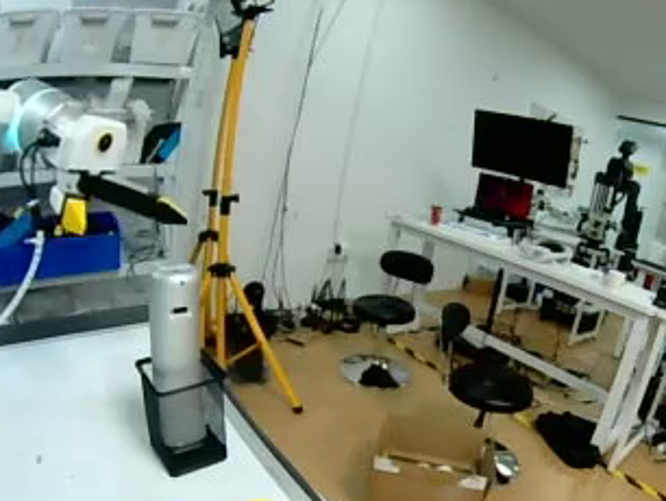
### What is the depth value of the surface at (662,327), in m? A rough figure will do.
1.5 m

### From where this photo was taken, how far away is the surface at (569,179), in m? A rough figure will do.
2.1 m

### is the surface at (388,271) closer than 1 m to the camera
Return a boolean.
false

